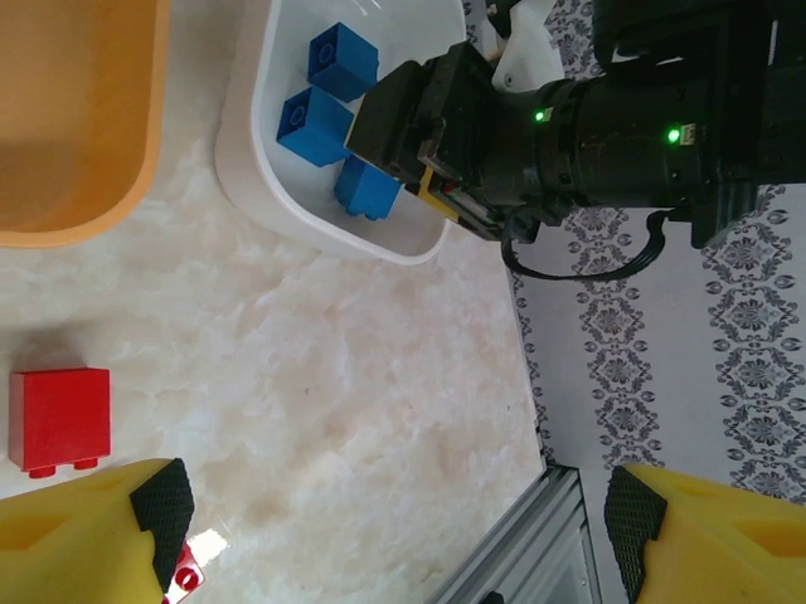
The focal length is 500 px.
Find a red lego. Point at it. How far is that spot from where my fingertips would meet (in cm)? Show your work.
Where the fingertips would meet: pixel (398, 486), depth: about 9.4 cm
Red lego: pixel (59, 427), depth: about 20.4 cm
Ahead = object depth - fingertip depth = 20.4 - 9.4 = 11.0 cm
Right of the fingertips: about -14.0 cm
Down from the fingertips: about 1.6 cm
Straight-line distance = sqrt(ahead^2 + right^2 + down^2) = sqrt(11.0^2 + (-14.0)^2 + 1.6^2) = 17.9 cm
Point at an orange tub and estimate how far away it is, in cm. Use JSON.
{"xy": [82, 62], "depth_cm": 24.2}
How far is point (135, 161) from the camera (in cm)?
20.7
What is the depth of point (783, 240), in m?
0.441
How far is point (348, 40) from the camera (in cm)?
33.7
